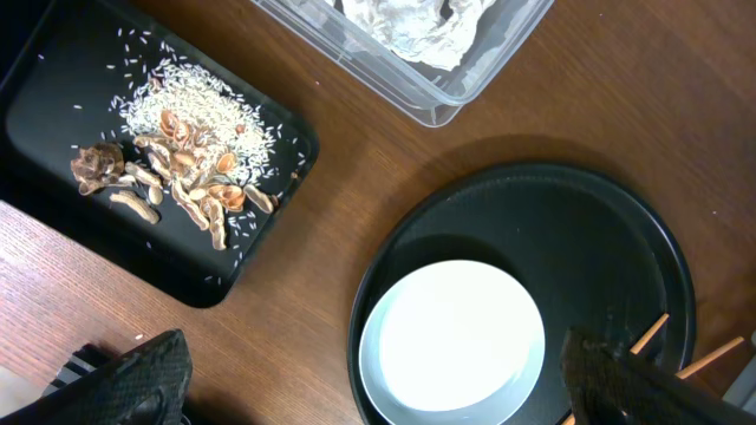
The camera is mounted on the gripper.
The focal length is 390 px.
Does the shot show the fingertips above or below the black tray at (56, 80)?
Below
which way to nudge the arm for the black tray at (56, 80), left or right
Left
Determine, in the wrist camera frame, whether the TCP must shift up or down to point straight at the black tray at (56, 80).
Up
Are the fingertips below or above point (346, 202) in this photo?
Below
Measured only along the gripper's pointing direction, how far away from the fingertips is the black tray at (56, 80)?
273 mm
